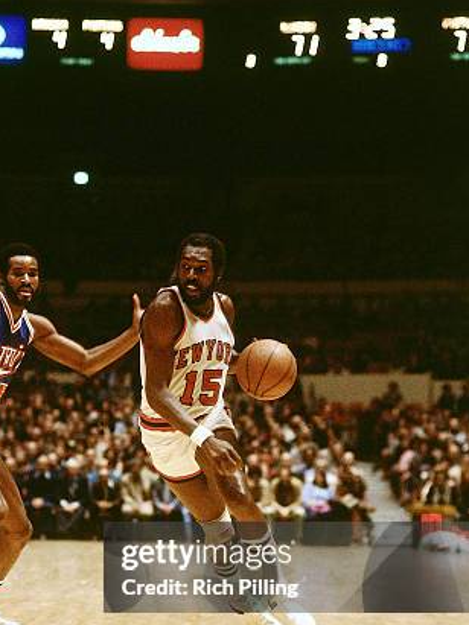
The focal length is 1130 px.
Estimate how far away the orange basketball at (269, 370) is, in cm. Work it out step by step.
Opposite edges: (265, 338), (265, 402)
Actual size: about 30.0 cm
Size in the image = 402 - 338 = 64 px
Depth = focal length * actual size / size in the image = 1130 * 30.0 / 64 = 529.7 cm
